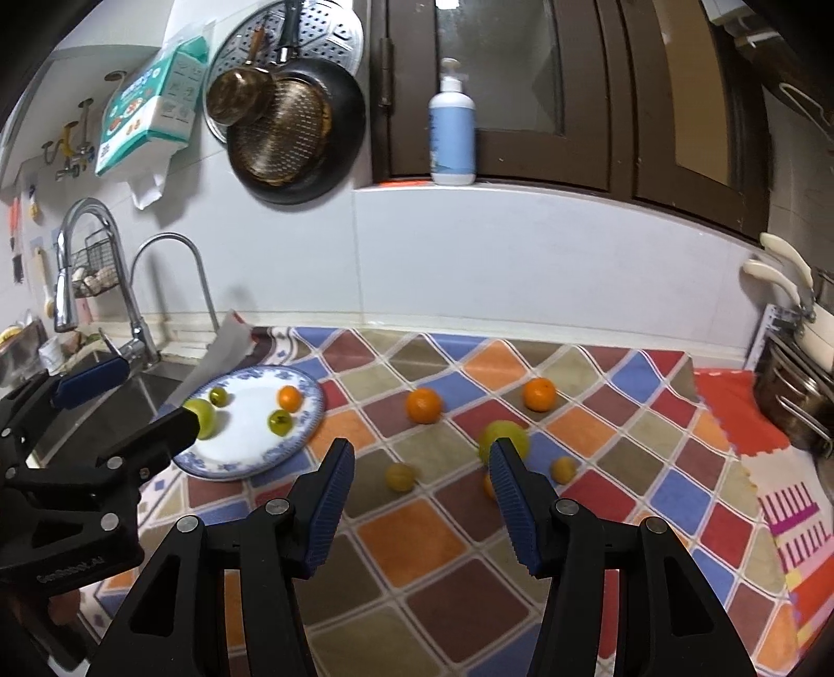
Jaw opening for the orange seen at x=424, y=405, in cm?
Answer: 4.1
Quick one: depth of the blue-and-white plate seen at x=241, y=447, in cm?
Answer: 31.9
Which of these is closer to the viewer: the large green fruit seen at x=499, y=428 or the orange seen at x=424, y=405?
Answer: large green fruit
